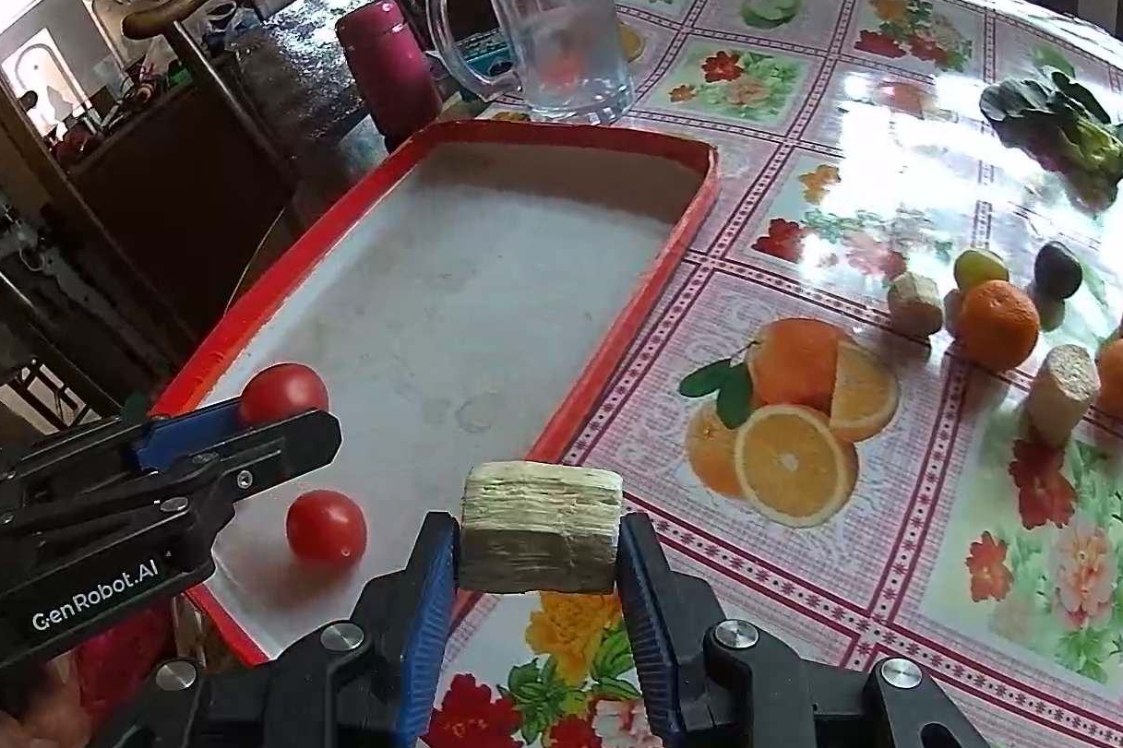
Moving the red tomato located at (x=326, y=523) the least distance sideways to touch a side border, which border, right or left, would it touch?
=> left
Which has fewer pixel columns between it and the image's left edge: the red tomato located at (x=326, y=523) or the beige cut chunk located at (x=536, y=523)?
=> the red tomato
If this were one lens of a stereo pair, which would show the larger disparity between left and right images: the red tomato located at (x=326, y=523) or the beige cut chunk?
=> the beige cut chunk
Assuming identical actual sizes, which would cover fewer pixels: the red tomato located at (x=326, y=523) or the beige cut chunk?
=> the red tomato
